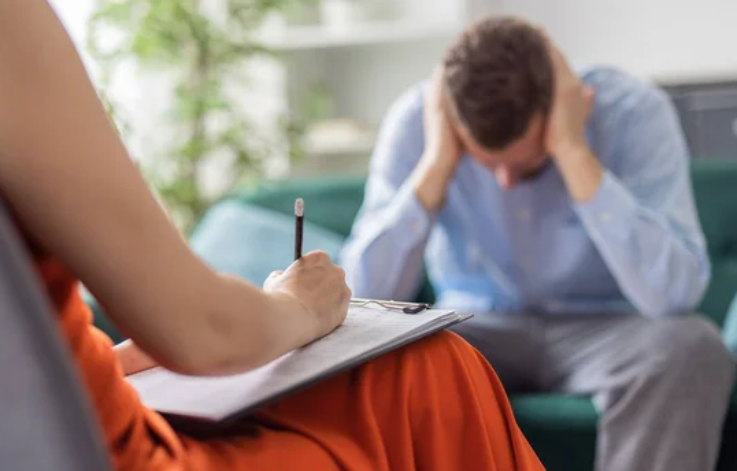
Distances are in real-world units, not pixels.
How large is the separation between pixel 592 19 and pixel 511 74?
211cm

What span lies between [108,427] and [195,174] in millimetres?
2269

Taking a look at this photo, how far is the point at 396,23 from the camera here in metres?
3.45

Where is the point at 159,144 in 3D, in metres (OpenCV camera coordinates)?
(-0.63, -0.28, 3.05)

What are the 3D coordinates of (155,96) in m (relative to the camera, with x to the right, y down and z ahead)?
(-0.65, -0.42, 3.07)

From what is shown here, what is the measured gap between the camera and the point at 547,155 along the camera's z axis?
1.82 m

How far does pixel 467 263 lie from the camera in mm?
1927

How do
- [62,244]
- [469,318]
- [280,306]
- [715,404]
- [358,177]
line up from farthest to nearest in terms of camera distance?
[358,177]
[715,404]
[469,318]
[280,306]
[62,244]

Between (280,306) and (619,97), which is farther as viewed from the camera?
(619,97)

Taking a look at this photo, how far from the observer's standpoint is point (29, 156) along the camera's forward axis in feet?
2.10

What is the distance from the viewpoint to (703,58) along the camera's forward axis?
3.43 metres

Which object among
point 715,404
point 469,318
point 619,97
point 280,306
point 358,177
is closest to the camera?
point 280,306

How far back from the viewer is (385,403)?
91cm

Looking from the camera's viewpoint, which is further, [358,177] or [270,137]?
[270,137]

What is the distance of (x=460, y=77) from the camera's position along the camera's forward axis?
1650mm

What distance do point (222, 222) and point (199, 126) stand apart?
2.61 feet

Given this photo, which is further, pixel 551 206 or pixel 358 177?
pixel 358 177

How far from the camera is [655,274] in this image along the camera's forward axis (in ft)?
5.52

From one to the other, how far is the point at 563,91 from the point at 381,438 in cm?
99

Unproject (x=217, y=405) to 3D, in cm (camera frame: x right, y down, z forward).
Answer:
(-12, 13, 79)

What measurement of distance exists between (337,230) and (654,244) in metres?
0.82

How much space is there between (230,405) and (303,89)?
293 cm

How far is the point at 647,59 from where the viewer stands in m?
3.51
